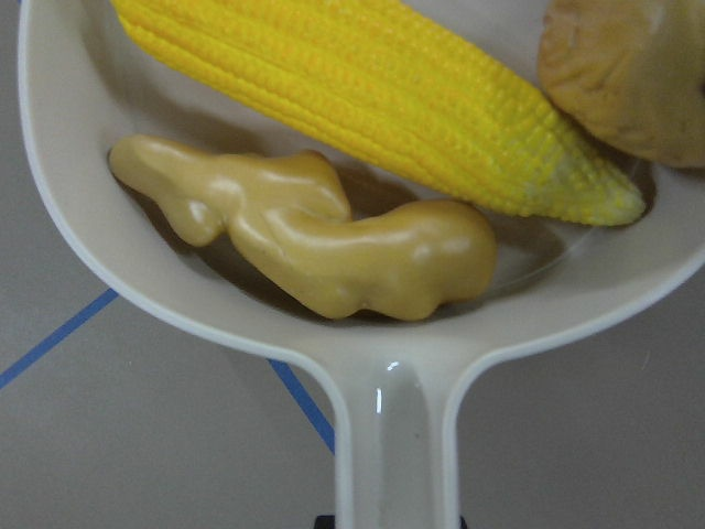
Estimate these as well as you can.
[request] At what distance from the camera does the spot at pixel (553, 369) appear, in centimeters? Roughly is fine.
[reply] 34 centimeters
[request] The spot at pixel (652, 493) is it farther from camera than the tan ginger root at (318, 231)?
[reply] yes
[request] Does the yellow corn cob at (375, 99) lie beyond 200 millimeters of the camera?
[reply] no
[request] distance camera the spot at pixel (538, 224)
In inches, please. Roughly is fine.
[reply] 7 inches
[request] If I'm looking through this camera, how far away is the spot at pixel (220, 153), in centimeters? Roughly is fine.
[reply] 20 centimeters
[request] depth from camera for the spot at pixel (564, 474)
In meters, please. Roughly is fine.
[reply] 0.33 meters
